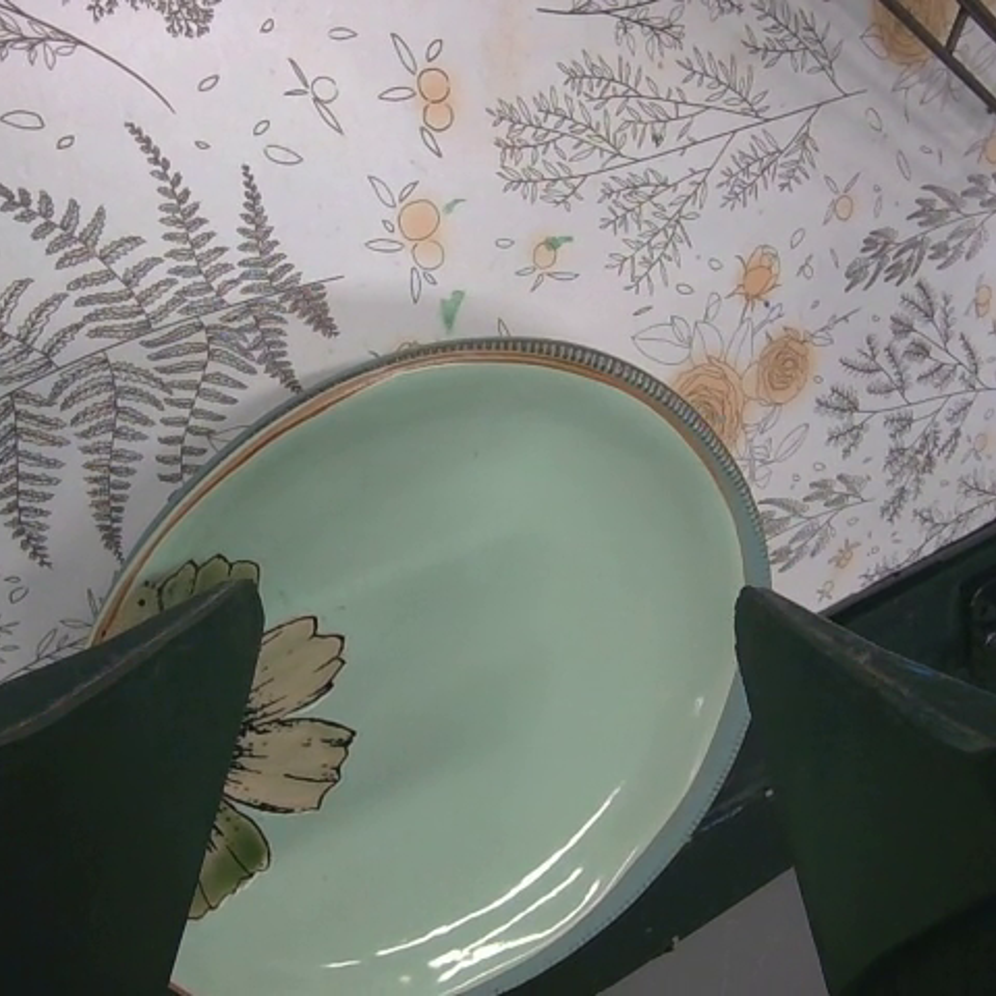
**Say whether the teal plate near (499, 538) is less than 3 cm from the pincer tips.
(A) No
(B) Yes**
(A)

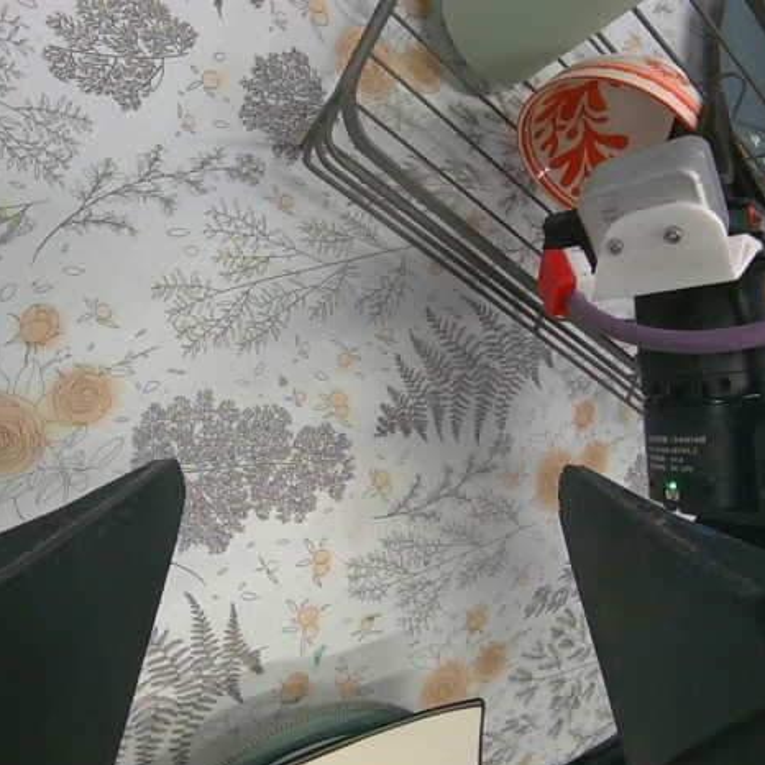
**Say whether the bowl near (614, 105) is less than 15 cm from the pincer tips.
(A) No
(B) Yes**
(A)

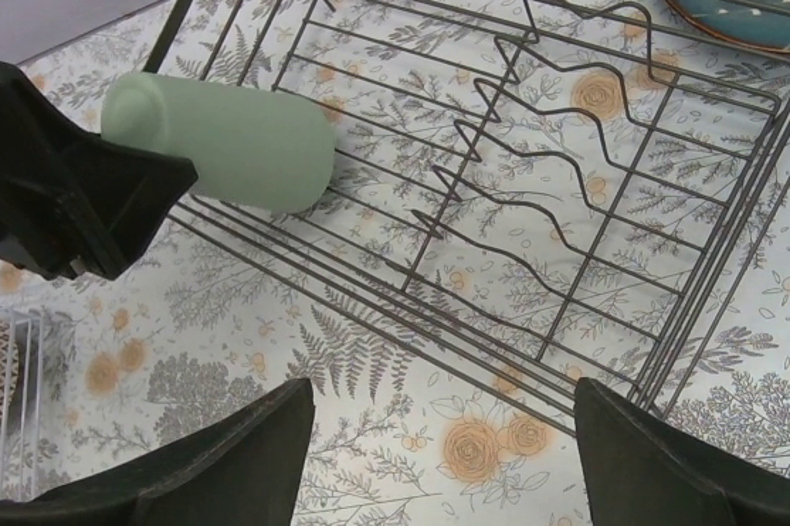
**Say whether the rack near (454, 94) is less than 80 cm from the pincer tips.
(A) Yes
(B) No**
(A)

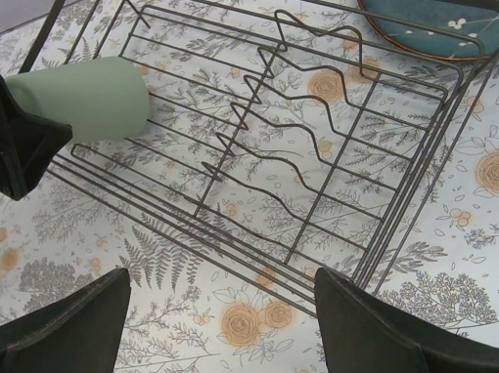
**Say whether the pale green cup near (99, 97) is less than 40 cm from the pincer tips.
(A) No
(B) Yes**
(B)

